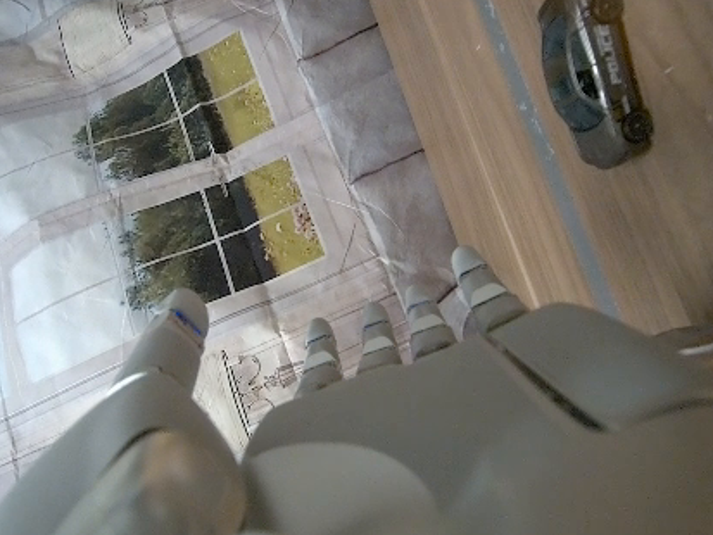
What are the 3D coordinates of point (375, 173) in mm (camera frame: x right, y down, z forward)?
(23, -115, 521)

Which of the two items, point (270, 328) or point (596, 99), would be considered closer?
point (596, 99)

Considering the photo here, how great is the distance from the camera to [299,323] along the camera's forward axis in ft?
1.547

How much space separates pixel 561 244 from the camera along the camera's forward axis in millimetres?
269

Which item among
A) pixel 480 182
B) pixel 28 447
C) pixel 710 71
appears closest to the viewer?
pixel 710 71

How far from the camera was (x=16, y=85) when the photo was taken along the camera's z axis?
0.547 m

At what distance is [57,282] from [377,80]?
49.3 centimetres

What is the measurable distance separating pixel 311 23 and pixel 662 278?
532 millimetres

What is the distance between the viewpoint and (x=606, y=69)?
0.543 feet

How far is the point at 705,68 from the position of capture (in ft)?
0.464

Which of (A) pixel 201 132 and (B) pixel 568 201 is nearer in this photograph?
(B) pixel 568 201

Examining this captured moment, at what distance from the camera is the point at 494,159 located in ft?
1.064

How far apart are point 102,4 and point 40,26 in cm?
11.5

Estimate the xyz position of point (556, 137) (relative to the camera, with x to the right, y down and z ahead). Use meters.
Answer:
(0.113, -0.069, 0.234)

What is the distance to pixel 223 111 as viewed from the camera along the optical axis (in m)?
0.544

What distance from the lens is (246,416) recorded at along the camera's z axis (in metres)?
0.451

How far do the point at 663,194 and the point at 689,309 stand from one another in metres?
0.049

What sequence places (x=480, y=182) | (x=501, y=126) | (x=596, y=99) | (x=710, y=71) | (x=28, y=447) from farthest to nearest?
(x=28, y=447) → (x=480, y=182) → (x=501, y=126) → (x=596, y=99) → (x=710, y=71)

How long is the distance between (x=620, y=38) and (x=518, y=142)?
4.45 inches

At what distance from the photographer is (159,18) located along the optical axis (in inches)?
22.35

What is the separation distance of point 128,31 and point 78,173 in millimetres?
228

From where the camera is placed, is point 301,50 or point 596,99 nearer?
point 596,99

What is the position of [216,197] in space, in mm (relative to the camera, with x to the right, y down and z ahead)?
(-194, -88, 513)
